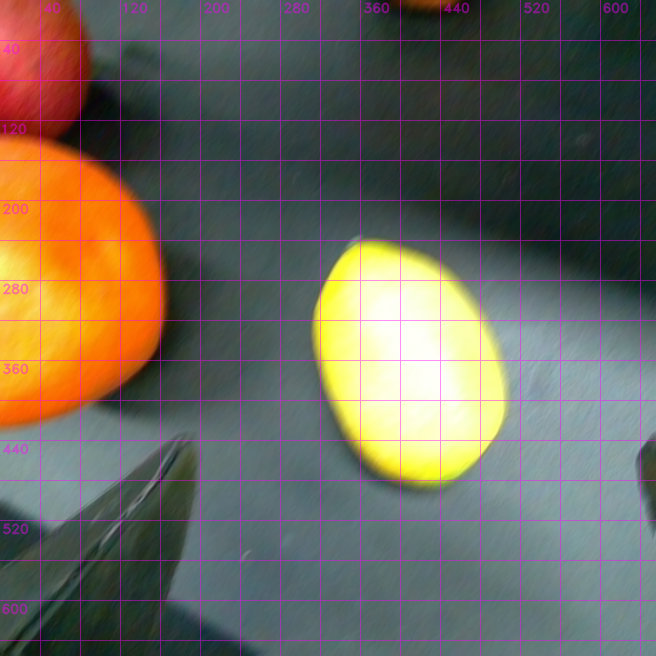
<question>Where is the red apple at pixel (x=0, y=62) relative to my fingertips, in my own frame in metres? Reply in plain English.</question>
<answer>0.147 metres to the left, 0.057 metres up and 0.151 metres forward, relative to the hand.</answer>
